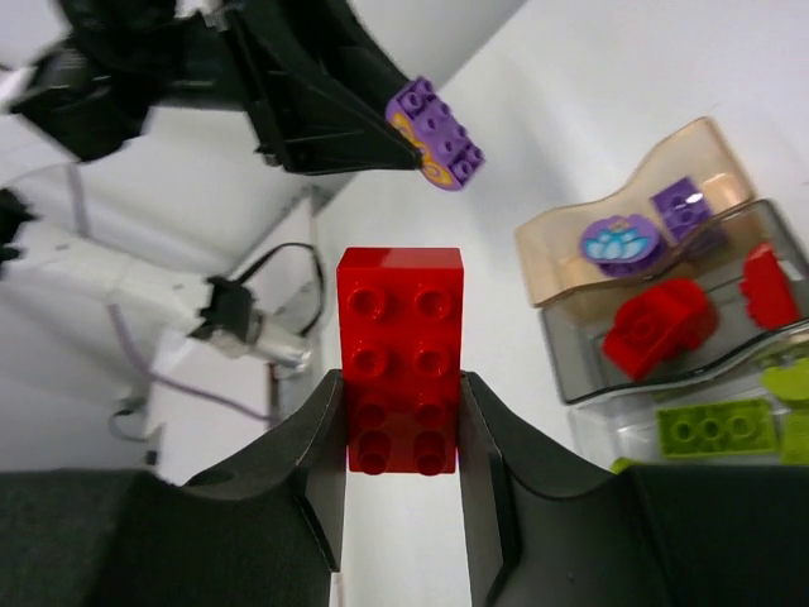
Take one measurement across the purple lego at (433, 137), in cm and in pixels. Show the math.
Real size ≈ 6.3 cm
Edges: (400, 91), (467, 182)
Size in pixels = √((467 − 400)² + (182 − 91)²) = 113 px
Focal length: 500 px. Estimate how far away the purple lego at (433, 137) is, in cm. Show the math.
Distance from the camera = focal length × real size ÷ size in pixels = 500 × 6.3 ÷ 113 = 27.9 cm
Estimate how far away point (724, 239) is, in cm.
32.0
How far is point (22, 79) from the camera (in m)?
0.349
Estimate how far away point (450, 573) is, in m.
0.428
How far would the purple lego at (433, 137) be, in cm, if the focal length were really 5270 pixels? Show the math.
Distance from the camera = focal length × real size ÷ size in pixels = 5270 × 6.3 ÷ 113 = 293.8 cm
